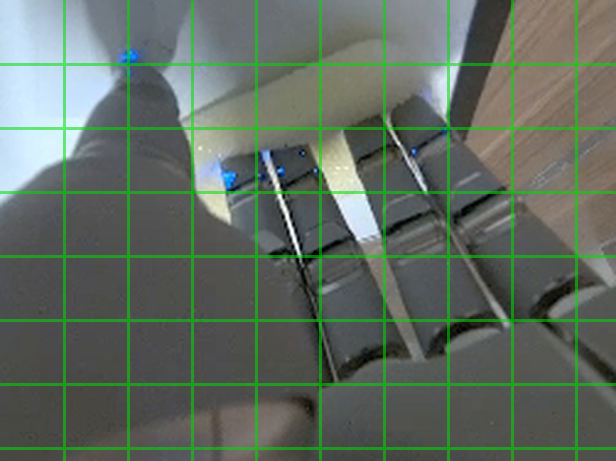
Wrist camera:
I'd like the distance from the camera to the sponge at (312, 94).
14.0 centimeters
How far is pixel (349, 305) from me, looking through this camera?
10.4 centimeters
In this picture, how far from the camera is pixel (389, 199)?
12.1 centimeters
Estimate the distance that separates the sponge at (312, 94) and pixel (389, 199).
3.6 centimeters
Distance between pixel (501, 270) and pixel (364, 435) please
4.3 centimeters
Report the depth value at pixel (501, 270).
9.4 centimeters
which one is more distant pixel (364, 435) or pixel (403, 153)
pixel (403, 153)
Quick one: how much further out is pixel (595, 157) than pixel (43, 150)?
12.5 centimeters
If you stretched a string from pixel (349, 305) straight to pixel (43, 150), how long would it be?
10.2 centimeters
